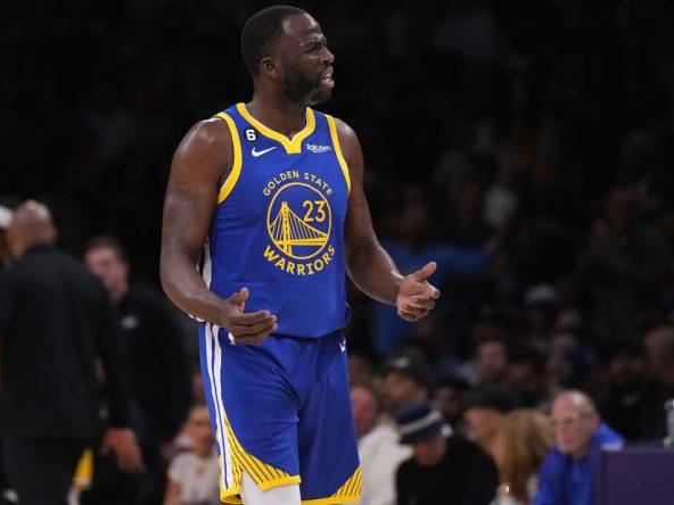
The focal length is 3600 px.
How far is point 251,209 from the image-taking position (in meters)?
10.1

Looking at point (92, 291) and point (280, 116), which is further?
point (92, 291)

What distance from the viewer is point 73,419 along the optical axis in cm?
1493

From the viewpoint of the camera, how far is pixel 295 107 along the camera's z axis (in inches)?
410

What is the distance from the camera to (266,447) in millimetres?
9983

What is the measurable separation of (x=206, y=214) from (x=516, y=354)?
35.8 ft

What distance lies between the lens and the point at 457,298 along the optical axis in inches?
956

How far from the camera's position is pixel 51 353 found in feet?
49.4

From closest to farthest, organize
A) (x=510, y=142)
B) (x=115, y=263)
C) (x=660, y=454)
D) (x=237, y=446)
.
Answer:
(x=237, y=446) → (x=660, y=454) → (x=115, y=263) → (x=510, y=142)

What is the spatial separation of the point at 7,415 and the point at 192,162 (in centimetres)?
497

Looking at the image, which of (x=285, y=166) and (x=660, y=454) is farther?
(x=660, y=454)

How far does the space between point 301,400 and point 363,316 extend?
601 inches

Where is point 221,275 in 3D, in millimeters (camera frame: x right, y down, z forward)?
(-328, 66, 10223)

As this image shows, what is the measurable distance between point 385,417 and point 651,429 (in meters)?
2.14

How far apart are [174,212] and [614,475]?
4.05 meters

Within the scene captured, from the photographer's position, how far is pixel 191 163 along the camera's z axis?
33.1 ft

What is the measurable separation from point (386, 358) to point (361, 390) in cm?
327

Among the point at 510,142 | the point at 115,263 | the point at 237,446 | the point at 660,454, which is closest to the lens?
the point at 237,446

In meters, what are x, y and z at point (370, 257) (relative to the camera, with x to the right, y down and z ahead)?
(0.10, 0.02, 10.74)

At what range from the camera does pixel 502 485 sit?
57.2 ft

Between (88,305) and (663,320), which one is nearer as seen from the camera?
(88,305)

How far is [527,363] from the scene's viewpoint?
67.8 ft

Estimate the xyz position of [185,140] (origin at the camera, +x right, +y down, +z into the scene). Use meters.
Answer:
(-0.43, -0.32, 10.21)
